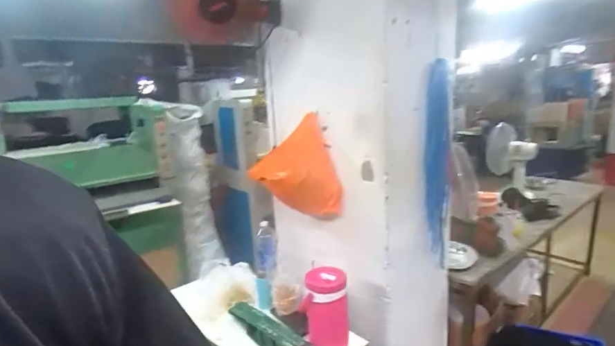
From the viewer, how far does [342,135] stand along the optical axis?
150.7 cm

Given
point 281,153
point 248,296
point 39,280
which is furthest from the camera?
point 248,296

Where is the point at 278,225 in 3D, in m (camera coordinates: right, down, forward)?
(-0.140, 0.251, 1.842)

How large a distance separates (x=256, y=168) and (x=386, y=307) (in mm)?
713

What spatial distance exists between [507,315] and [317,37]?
180.9 cm

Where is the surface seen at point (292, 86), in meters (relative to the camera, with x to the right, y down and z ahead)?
(-0.070, -0.395, 1.754)

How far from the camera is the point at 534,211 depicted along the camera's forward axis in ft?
7.514

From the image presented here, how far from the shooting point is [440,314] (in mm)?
1763

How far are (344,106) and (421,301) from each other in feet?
3.059

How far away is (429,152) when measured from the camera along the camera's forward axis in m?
1.405

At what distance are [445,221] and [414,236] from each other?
0.132 m

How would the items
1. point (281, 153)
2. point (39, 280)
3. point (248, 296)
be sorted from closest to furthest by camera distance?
point (39, 280) → point (281, 153) → point (248, 296)

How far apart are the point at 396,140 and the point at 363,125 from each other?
133mm

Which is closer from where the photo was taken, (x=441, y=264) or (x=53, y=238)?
(x=53, y=238)

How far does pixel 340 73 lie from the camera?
1.449 meters

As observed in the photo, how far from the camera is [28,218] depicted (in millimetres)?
174

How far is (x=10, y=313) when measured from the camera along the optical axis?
0.504ft

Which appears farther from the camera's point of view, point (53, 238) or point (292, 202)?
point (292, 202)

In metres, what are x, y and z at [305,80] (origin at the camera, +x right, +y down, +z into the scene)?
(-0.009, -0.391, 1.631)

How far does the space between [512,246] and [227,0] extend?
1652 millimetres

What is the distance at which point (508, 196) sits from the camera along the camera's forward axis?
2.373 m

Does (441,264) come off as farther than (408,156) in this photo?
Yes

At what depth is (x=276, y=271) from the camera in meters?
1.444
